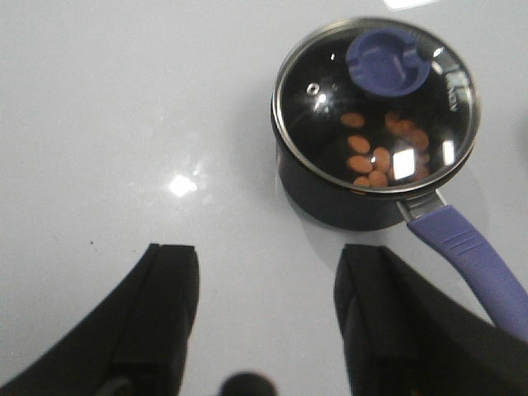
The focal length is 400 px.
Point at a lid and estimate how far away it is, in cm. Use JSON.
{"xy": [380, 82], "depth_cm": 30.2}
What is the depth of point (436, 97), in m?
0.341
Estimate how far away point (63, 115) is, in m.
0.465
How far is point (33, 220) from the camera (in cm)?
40.3
